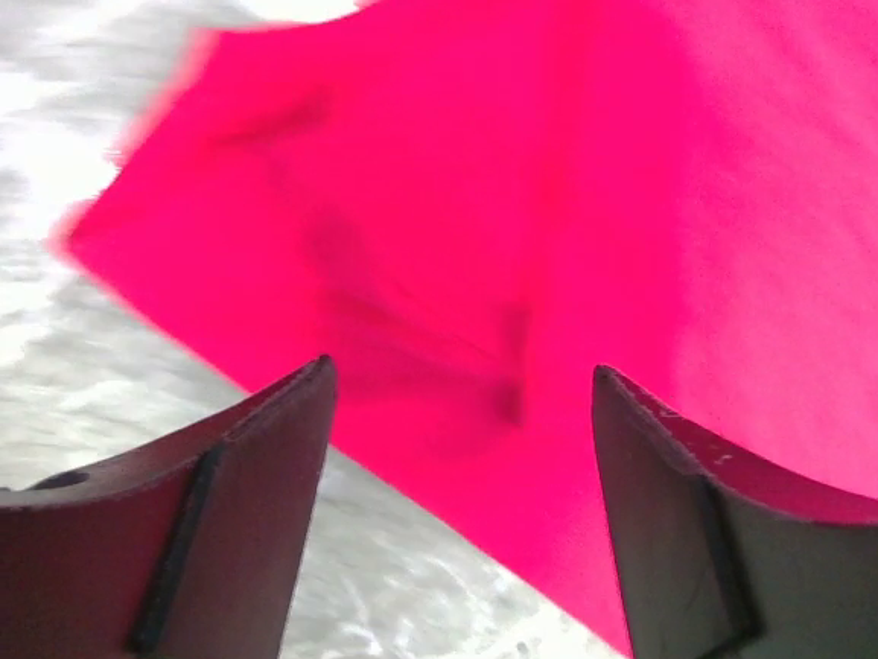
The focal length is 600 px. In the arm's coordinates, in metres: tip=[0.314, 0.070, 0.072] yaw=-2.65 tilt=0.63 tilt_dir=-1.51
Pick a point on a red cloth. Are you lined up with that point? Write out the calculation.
Red cloth: at (639, 210)
Going straight down, the gripper lands at: (415, 300)
Gap right in the image ≈ 0.083 m
Gap up in the image ≈ 0.028 m
Image right, in the arm's axes = (cos(yaw), sin(yaw)) = (cos(-2.65), sin(-2.65)) = (-0.882, -0.472)
Image up, in the arm's axes = (-sin(yaw), cos(yaw)) = (0.472, -0.882)
Move = gap right × image right + gap up × image up = 0.083 × (-0.882, -0.472) + 0.028 × (0.472, -0.882) = (-0.060, -0.064) m
Target = tip + move = (0.314, 0.070) + (-0.060, -0.064) = (0.254, 0.006) m
Length of the move = √((-0.060)² + (-0.064)²) = 0.088 m
Lined up (within 0.02 m)? 0.088 ≥ 0.02, so no
